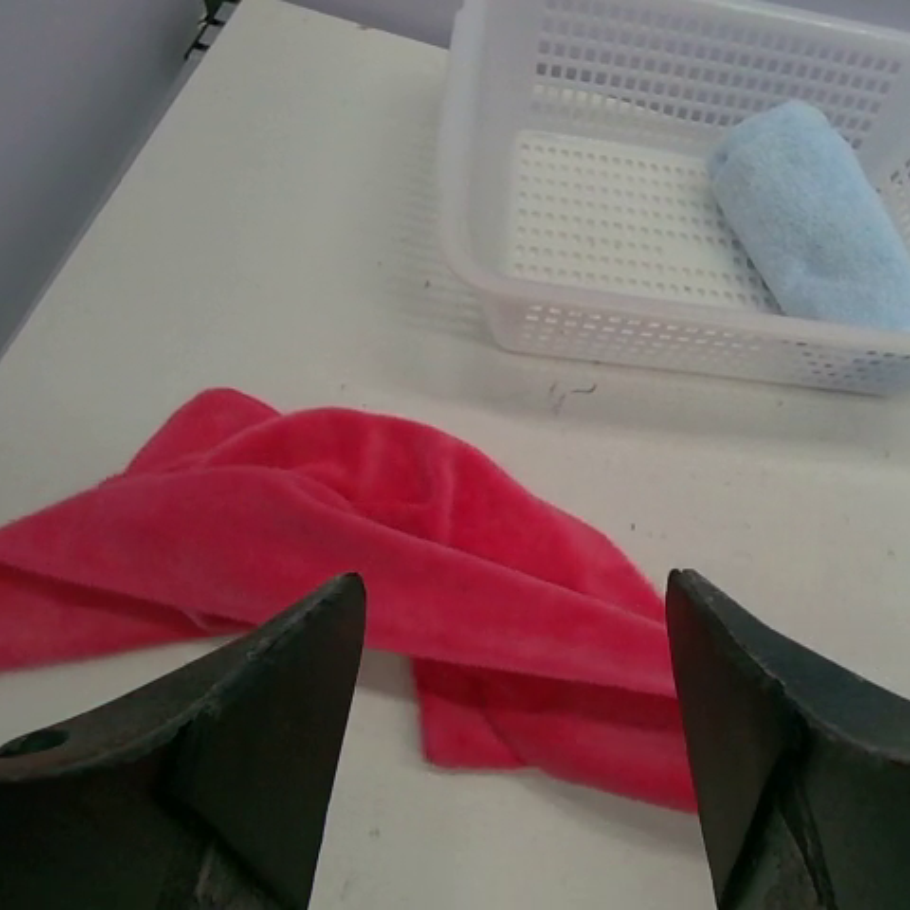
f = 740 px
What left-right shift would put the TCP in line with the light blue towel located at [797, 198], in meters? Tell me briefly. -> Estimate: 0.158m to the right.
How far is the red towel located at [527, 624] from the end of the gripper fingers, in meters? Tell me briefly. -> approx 0.199m
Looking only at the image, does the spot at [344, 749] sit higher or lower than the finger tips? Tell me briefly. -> In the image, the spot at [344, 749] appears lower than the finger tips.
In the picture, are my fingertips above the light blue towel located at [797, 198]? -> No.
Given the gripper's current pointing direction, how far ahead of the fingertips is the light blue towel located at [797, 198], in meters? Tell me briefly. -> 0.343m from the fingertips.
